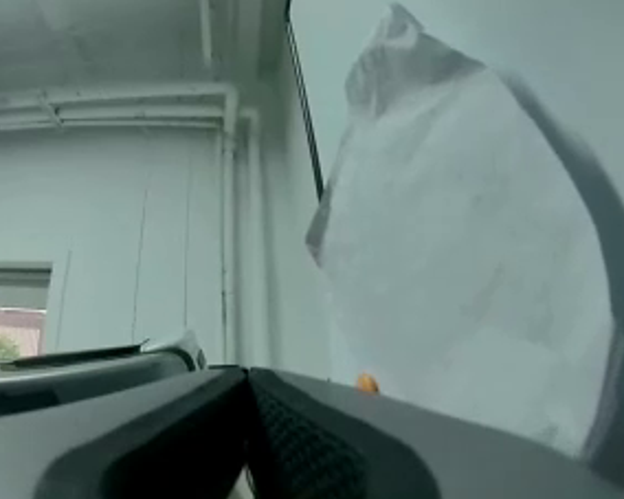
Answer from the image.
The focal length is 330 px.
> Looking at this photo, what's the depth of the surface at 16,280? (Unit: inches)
~70.1 inches
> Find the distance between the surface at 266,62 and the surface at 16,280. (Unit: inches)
~103.2 inches
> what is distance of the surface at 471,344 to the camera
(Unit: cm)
~14.1 centimetres
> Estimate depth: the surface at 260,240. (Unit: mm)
~2046 millimetres
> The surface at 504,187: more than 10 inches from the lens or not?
no
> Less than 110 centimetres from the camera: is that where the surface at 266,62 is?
no
